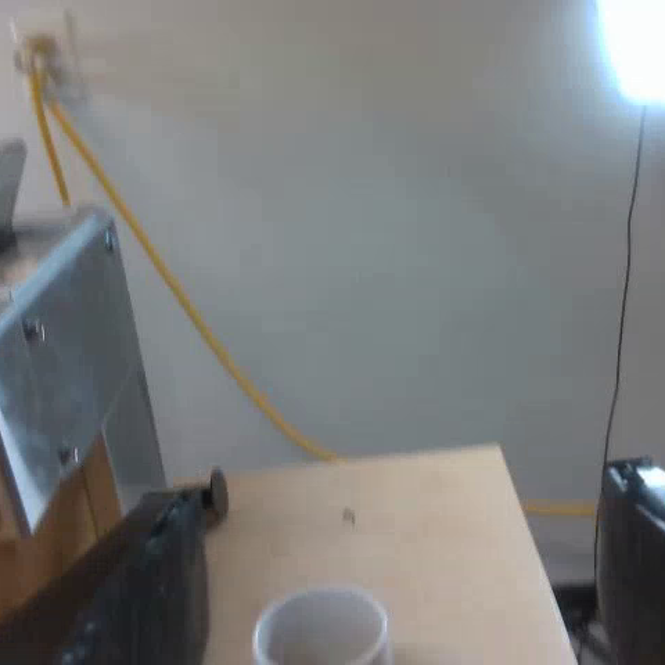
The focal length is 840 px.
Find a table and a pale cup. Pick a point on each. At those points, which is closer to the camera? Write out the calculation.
Table: at (442, 507), depth ≈ 78.2 cm
Pale cup: at (322, 626), depth ≈ 56.0 cm
Comparison: 56.0 < 78.2
Closer: pale cup
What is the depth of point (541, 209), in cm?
130.8
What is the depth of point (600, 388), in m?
1.415
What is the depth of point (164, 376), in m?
1.374
